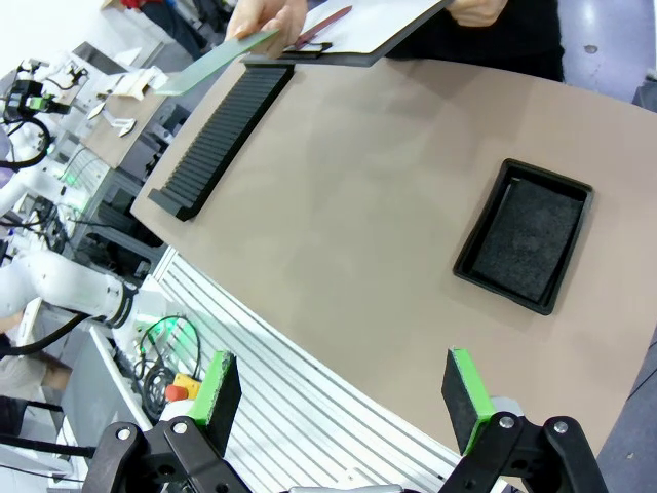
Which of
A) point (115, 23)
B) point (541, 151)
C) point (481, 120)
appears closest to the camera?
point (541, 151)

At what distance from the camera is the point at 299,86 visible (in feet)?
2.660

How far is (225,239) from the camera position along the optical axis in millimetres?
729

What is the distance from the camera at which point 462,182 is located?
20.71 inches

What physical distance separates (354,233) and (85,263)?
2218 millimetres

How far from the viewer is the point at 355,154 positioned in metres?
0.647

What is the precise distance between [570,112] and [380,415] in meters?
0.600

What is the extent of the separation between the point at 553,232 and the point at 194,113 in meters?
0.990

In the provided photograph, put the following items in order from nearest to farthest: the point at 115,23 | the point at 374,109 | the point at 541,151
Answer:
1. the point at 541,151
2. the point at 374,109
3. the point at 115,23

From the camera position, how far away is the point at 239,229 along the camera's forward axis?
719mm

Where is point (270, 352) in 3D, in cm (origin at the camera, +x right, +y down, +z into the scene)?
(-12.5, 21.1, 75.7)

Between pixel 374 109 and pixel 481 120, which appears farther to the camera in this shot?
pixel 374 109

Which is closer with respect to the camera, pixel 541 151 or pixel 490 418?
pixel 490 418

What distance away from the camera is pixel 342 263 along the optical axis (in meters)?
0.577

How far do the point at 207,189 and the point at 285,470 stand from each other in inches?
24.56

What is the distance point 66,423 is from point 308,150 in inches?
48.12

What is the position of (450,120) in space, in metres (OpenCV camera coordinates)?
(0.204, -0.223, 0.577)

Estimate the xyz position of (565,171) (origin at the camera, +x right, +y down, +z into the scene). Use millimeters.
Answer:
(339, -118, 450)

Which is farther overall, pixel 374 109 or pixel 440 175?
pixel 374 109

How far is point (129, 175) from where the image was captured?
5.799ft

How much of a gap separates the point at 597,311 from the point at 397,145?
413 mm

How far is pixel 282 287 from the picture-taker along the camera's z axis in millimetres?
615

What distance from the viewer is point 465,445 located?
0.328ft
